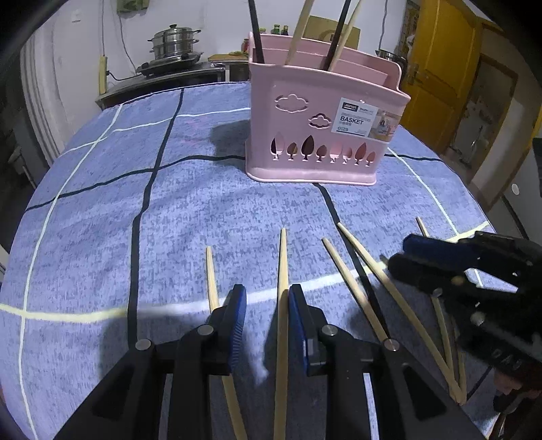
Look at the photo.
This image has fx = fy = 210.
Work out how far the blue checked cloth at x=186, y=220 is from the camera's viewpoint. 15.4 centimetres.
